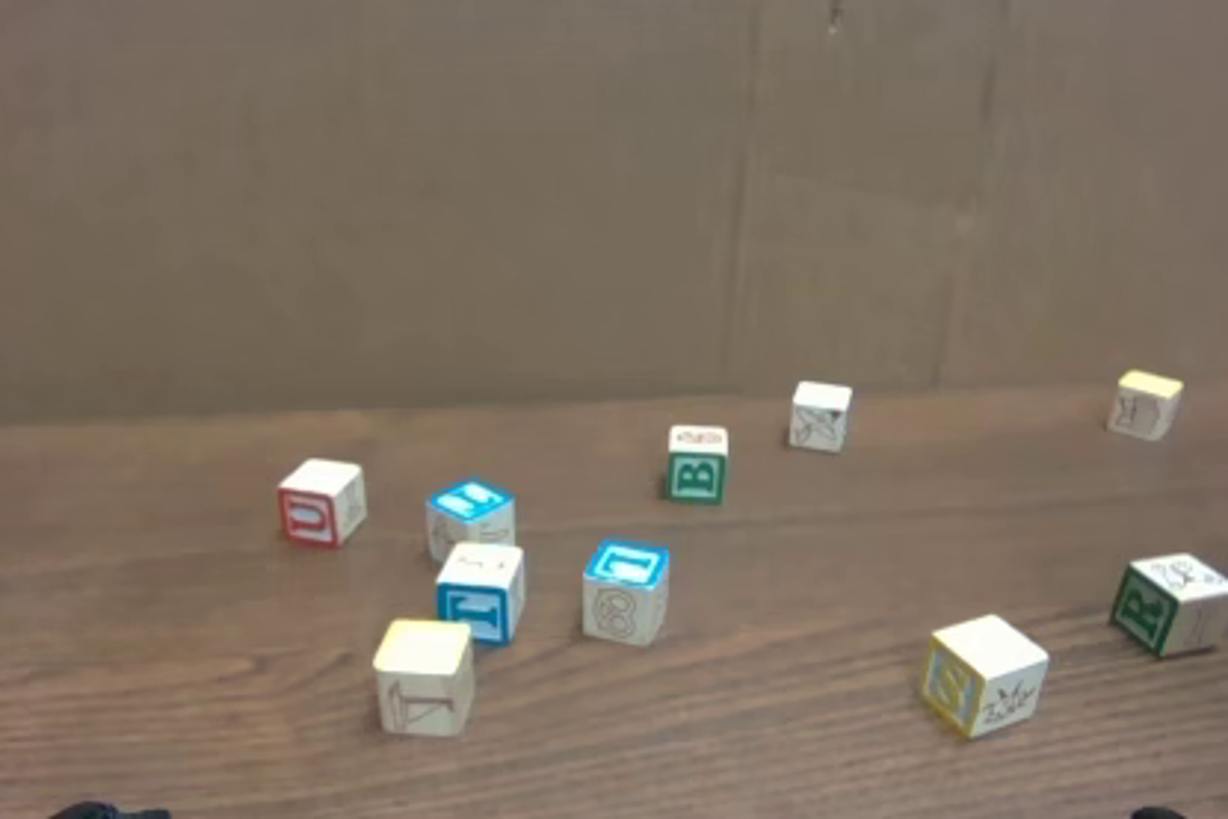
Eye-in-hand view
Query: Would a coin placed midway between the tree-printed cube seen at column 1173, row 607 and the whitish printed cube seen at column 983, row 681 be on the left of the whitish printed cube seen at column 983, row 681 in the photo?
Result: no
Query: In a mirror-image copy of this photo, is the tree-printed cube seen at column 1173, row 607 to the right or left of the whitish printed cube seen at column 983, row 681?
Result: left
